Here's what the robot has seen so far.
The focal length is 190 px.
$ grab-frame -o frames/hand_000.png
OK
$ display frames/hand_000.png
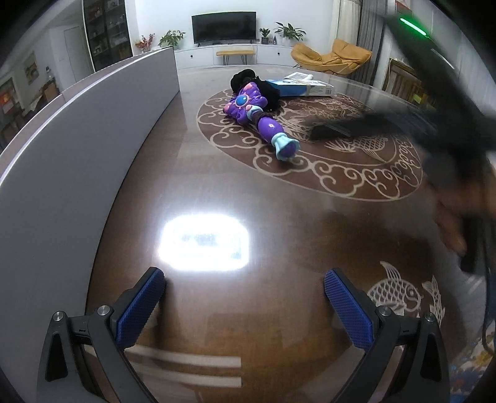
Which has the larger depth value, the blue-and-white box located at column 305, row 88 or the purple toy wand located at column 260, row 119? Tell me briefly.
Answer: The blue-and-white box is the more distant one.
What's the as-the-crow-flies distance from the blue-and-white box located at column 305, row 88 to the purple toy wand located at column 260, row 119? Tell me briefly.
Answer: Straight line: 17.3 cm.
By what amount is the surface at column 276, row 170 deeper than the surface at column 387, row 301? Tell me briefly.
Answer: It's 6.8 cm farther away.
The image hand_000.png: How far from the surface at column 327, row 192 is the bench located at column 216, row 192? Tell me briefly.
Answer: Looks like 9.2 cm.
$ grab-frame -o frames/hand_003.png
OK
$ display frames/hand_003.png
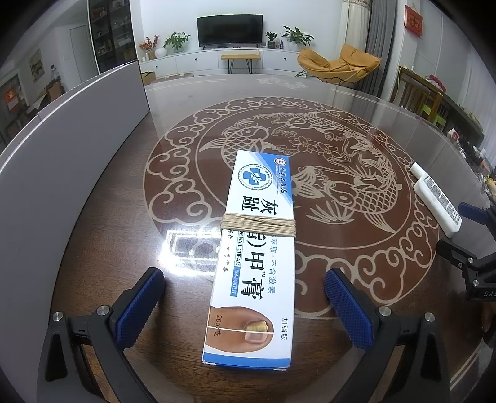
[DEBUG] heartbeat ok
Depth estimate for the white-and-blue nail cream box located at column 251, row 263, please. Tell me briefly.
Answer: Maybe 9.6 cm.
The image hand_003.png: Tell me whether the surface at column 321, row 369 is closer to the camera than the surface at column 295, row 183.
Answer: Yes.
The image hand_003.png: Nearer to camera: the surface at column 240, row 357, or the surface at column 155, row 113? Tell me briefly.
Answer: The surface at column 240, row 357 is nearer.
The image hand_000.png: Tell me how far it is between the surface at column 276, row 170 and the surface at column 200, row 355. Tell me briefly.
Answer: That's roughly 15.4 cm.
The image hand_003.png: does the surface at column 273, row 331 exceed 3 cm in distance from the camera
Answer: Yes.
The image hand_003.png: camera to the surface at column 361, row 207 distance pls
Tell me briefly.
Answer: About 15.0 cm.
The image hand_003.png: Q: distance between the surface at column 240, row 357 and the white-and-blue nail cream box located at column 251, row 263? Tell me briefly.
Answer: They're about 4.8 cm apart.
